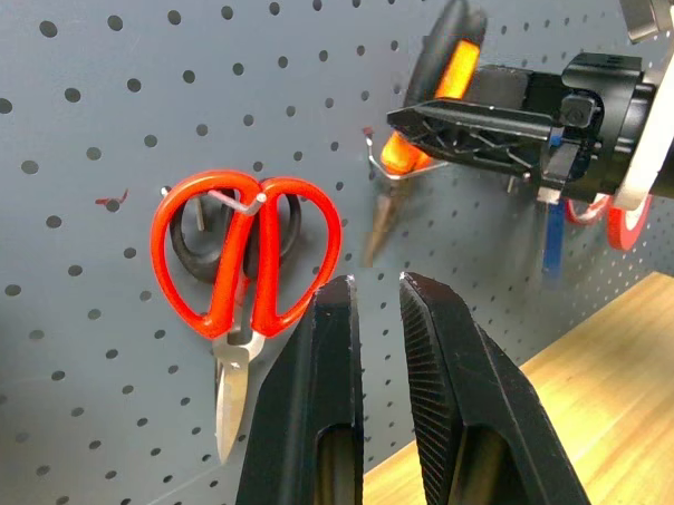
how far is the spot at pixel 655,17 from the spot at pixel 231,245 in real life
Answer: Just about 19.4 centimetres.
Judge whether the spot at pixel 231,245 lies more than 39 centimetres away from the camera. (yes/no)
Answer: no
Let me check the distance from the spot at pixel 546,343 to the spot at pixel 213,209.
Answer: 40.7 centimetres or so.
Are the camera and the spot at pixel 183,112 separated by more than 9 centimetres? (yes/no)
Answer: yes
